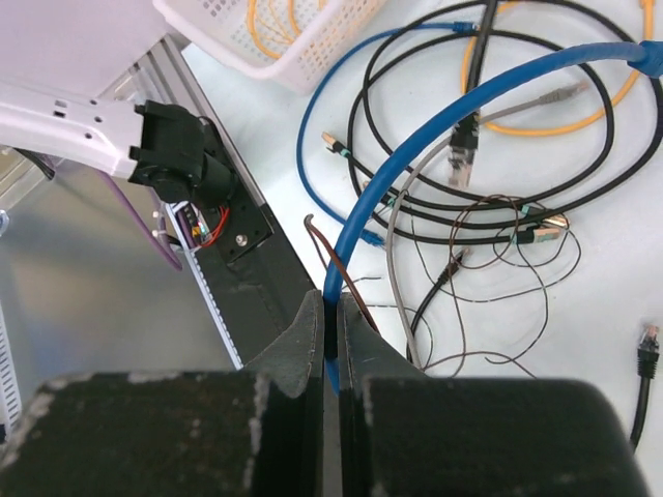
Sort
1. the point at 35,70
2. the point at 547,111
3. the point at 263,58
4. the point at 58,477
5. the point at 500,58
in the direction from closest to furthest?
the point at 58,477, the point at 547,111, the point at 500,58, the point at 263,58, the point at 35,70

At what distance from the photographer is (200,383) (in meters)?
0.034

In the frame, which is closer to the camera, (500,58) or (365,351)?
(365,351)

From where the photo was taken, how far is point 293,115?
1.701ft

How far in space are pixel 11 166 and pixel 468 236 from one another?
73.8 cm

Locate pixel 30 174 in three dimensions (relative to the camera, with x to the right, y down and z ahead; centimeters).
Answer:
(-51.3, -12.9, 67.2)

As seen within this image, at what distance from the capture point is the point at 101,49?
614mm

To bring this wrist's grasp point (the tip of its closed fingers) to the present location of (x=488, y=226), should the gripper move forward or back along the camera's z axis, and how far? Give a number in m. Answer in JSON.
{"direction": "forward", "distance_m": 0.243}

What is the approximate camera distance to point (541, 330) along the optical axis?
36.0 centimetres

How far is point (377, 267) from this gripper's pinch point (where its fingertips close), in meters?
0.288

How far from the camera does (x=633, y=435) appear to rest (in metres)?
0.323

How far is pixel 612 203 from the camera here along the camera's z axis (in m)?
0.368

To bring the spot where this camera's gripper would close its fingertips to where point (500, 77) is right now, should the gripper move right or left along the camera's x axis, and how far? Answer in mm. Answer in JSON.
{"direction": "right", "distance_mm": 54}

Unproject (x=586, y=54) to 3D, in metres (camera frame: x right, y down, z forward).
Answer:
(0.087, -0.068, 0.139)

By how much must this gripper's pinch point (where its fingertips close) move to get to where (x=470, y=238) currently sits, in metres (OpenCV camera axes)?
(0.136, -0.029, 0.255)

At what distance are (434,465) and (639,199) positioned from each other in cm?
43.0

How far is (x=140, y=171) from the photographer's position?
0.395 m

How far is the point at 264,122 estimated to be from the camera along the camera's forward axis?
53.3cm

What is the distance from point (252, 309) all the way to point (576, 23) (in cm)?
46.6

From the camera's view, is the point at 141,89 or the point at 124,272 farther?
the point at 141,89

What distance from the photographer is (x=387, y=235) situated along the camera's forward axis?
1.390 ft

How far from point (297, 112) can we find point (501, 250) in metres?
0.302

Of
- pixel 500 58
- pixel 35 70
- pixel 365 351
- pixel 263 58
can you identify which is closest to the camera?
pixel 365 351

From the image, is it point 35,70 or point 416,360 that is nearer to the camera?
point 416,360

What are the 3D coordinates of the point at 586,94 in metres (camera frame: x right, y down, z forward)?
(0.248, -0.155, 0.397)

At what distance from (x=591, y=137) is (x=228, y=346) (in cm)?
44.2

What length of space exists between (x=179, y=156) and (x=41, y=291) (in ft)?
1.300
